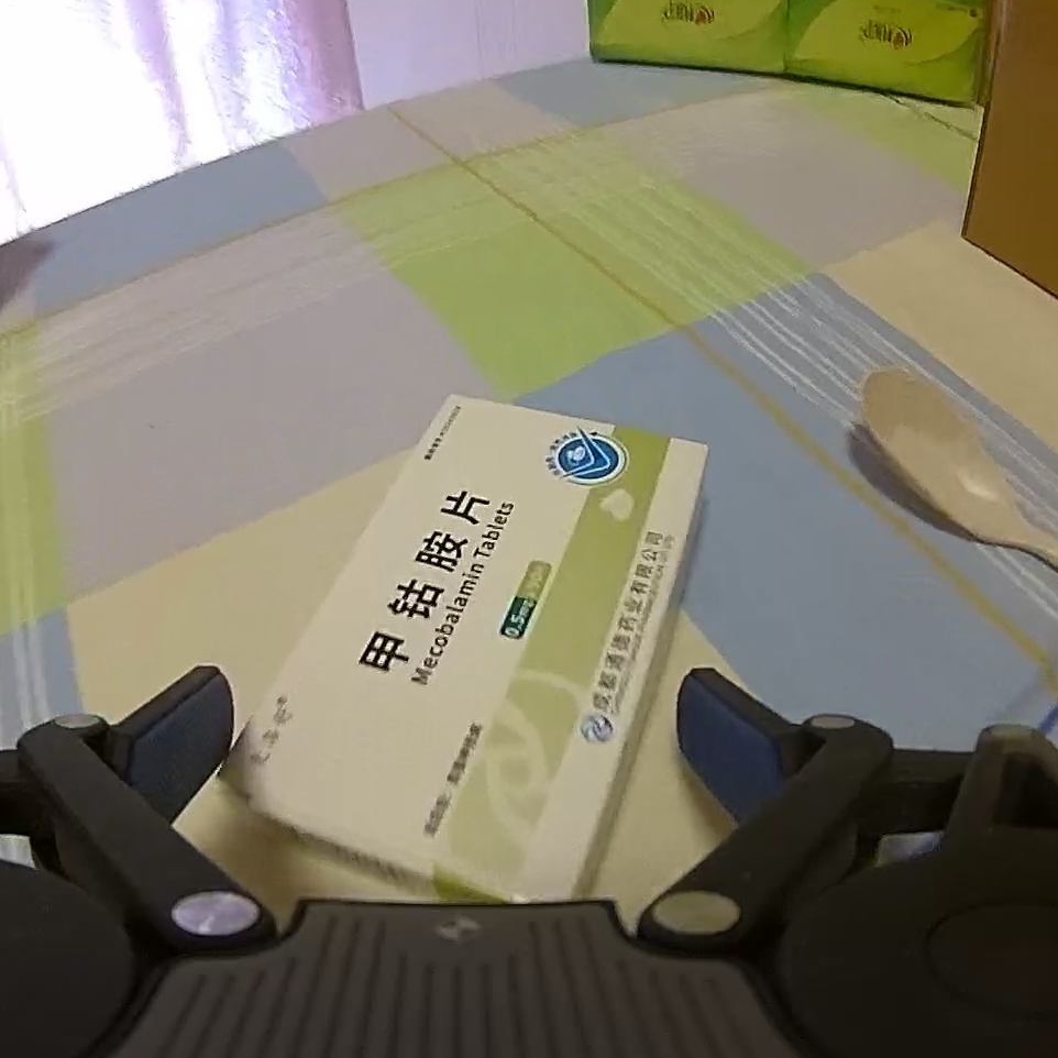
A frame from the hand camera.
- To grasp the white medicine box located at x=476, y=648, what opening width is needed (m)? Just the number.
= 0.070
